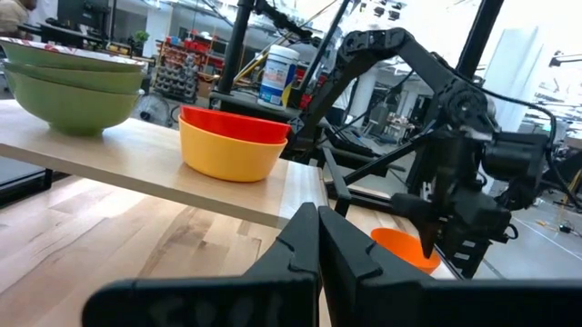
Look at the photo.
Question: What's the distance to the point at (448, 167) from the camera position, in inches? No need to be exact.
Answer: 18

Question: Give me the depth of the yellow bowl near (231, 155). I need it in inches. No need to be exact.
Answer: 11

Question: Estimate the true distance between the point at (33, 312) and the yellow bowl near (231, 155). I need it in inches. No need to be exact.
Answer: 9

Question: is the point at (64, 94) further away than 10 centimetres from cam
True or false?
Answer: True.

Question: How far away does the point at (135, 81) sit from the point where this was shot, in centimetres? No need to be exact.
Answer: 32

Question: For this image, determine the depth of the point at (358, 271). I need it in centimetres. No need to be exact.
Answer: 6

